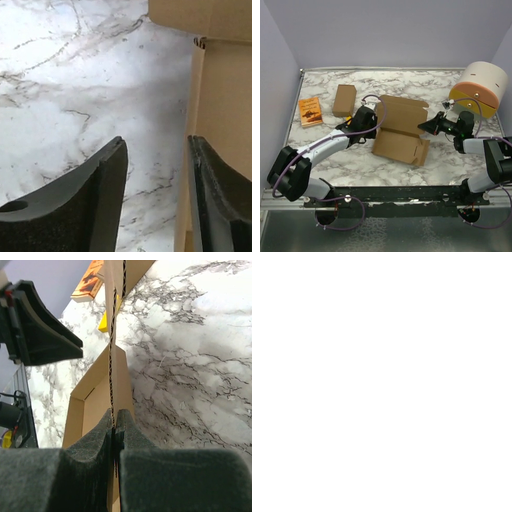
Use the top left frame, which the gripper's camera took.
From this vantage point, how far off is the surface at [114, 132]? (Unit: cm) Roughly is fine.
22cm.
Farther one, the surface at [243, 167] or the surface at [191, 147]?
The surface at [243, 167].
Along the viewing direction, how far away is the surface at [112, 180]? (Unit: cm) Roughly is fine.
11cm.
Estimate the real-world distance between the surface at [84, 94] and the surface at [90, 161]. (Unit: cm) Roughly is fine.
10cm.
Measure how far the surface at [243, 167] and the surface at [191, 147] are from each other. (Unit: cm) Roughly is fine.
10cm.
Of the two, the surface at [172, 107] and the surface at [90, 161], which is closest to the camera?
The surface at [90, 161].
Please report the distance between the lens and the surface at [84, 94]. (Unit: cm) Roughly is fine.
21cm.
